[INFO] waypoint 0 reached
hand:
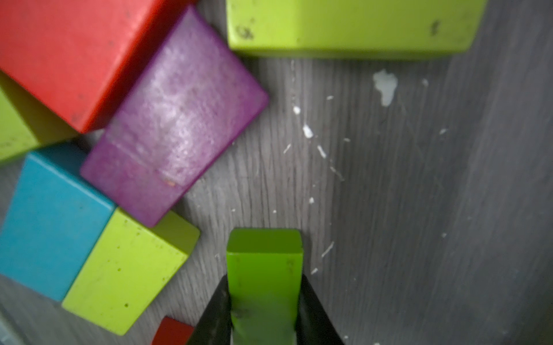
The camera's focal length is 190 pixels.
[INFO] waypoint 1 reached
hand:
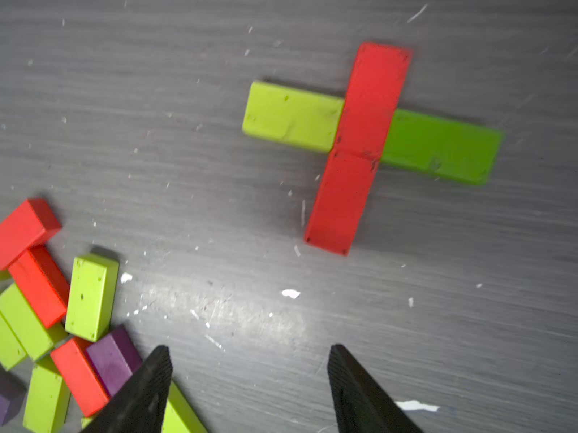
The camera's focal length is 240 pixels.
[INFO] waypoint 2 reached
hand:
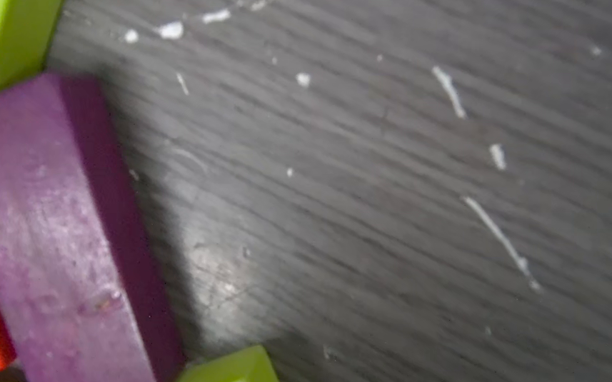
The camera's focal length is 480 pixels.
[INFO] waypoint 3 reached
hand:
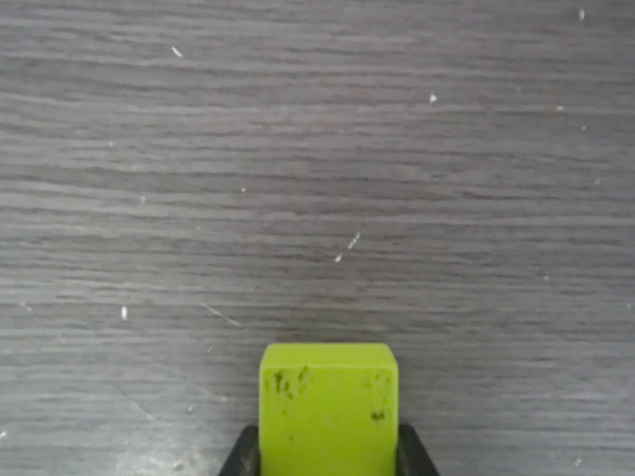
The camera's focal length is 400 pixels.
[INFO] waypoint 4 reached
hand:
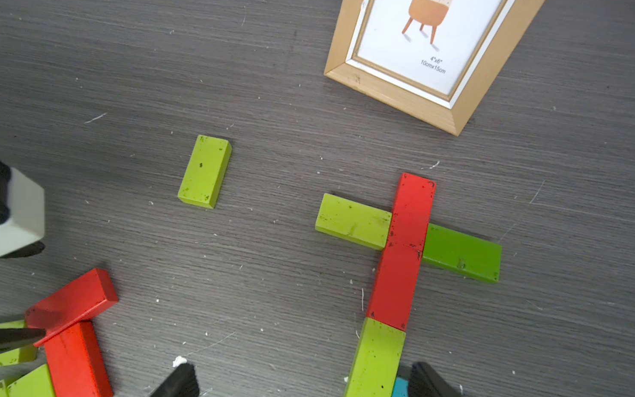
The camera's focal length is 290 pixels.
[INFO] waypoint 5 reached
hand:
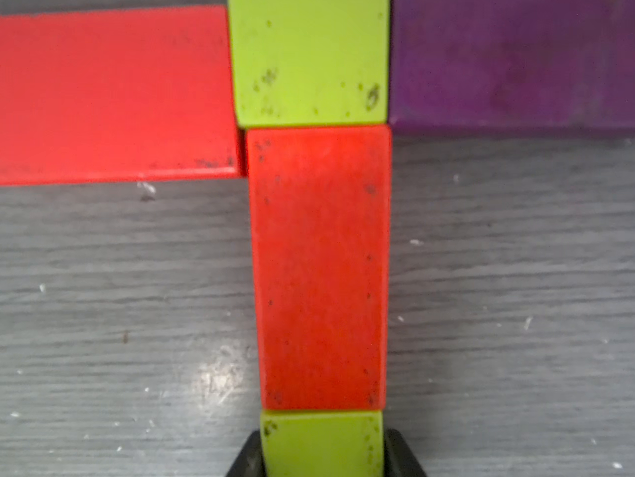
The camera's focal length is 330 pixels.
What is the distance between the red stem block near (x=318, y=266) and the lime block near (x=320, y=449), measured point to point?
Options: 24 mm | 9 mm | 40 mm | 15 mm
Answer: 40 mm
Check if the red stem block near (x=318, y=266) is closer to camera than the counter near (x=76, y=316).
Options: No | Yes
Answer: Yes
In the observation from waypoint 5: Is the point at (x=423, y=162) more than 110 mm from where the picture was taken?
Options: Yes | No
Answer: No
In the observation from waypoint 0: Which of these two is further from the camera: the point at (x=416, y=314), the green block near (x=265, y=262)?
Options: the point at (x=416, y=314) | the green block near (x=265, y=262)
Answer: the point at (x=416, y=314)
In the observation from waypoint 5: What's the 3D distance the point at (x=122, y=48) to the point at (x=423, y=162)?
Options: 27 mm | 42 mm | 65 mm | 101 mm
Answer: 65 mm
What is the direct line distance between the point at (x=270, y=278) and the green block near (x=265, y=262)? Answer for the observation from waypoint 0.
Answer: 8 mm.
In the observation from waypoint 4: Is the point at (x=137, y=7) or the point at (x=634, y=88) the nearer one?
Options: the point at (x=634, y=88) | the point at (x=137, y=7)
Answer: the point at (x=634, y=88)
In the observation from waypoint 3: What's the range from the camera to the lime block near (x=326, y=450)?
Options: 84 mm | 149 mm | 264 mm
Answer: 84 mm
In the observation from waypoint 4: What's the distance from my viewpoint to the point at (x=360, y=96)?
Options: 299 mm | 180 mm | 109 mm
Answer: 299 mm
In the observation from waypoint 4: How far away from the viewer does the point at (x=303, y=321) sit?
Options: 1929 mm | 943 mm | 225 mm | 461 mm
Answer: 225 mm
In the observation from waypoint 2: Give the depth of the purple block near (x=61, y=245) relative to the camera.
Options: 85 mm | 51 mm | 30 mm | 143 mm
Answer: 85 mm
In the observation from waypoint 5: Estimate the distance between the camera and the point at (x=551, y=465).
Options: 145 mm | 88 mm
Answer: 88 mm
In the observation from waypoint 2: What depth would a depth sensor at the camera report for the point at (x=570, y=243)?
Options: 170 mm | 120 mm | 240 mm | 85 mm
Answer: 85 mm
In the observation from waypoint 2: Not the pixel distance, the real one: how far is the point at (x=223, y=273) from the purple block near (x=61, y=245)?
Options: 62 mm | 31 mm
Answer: 31 mm
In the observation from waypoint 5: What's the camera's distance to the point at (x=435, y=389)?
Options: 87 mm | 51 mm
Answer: 87 mm
